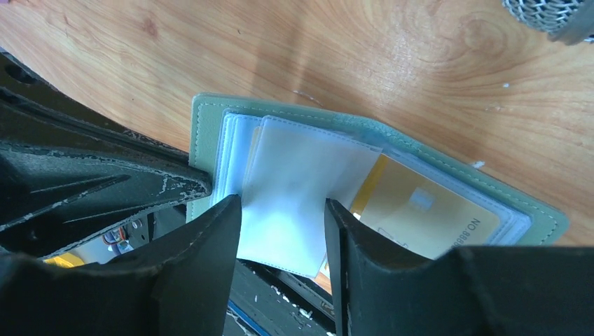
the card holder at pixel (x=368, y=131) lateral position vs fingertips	0.039 meters right
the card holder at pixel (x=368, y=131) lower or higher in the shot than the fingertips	higher
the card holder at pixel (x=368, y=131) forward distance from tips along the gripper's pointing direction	0.017 meters
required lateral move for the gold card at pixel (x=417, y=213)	right
